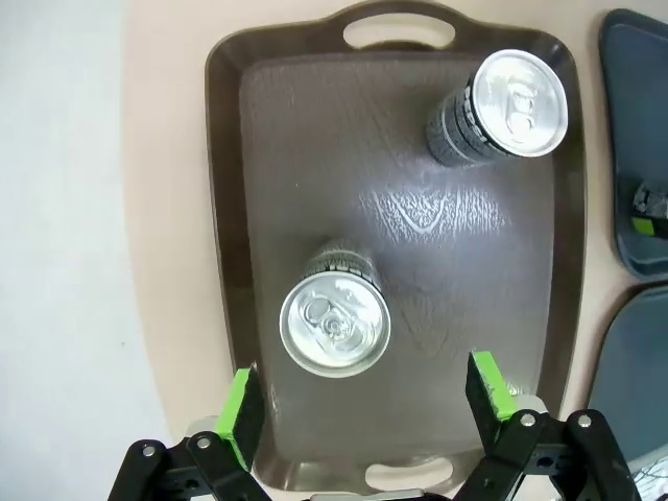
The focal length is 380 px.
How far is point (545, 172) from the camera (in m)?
0.271
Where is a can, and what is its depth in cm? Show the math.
Pixel: (335, 328)
Edges: (296, 285), (386, 345)
Apparent span = √((386 − 296)² + (345 − 285)²) = 108 px
Physical span ≈ 5.2 cm
Depth = focal length × physical span / apparent span = 380 × 5.2 / 108 = 18.3 cm
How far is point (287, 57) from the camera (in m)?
0.259
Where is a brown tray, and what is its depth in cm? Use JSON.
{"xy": [318, 156], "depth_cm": 27.4}
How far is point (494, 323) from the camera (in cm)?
29.6
